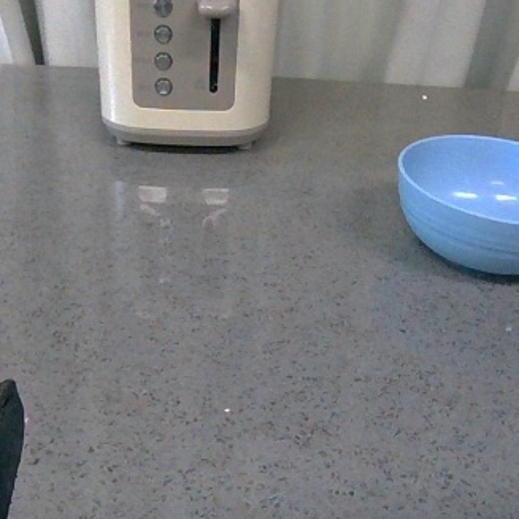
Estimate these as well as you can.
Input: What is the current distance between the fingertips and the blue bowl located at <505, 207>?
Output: 405 millimeters in a straight line.
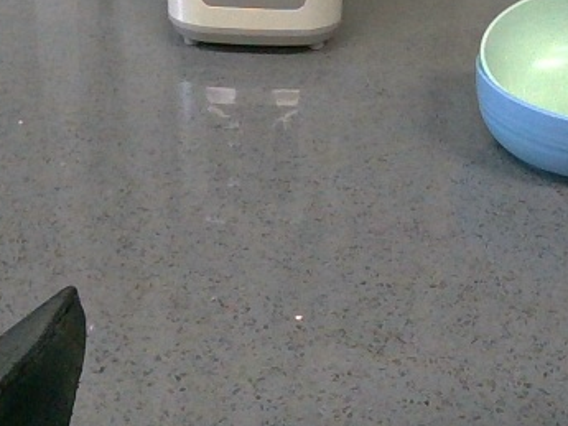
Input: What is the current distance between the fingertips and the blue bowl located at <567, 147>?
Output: 308 millimeters in a straight line.
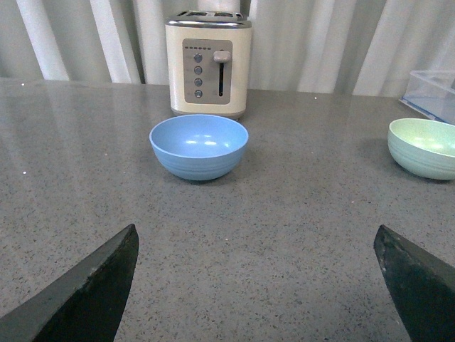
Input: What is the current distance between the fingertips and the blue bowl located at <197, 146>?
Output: 352 millimeters in a straight line.
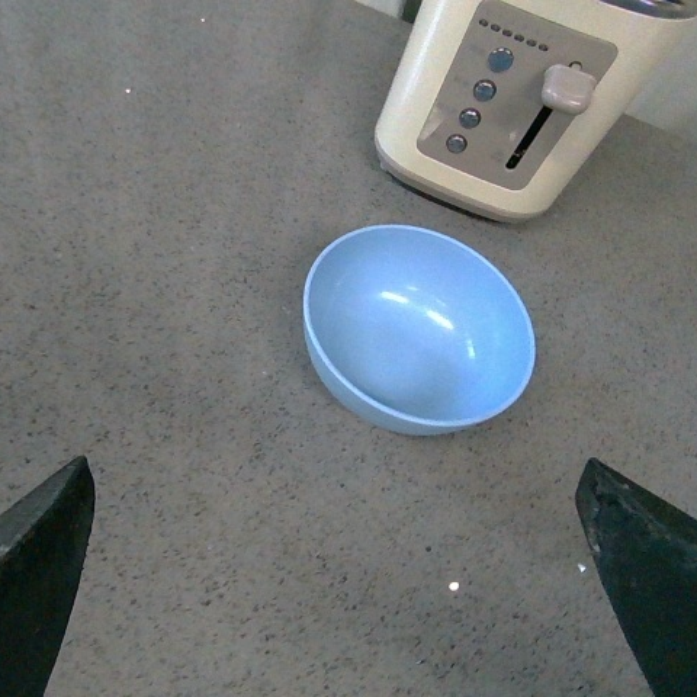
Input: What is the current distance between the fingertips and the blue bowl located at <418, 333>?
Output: 287 millimeters in a straight line.
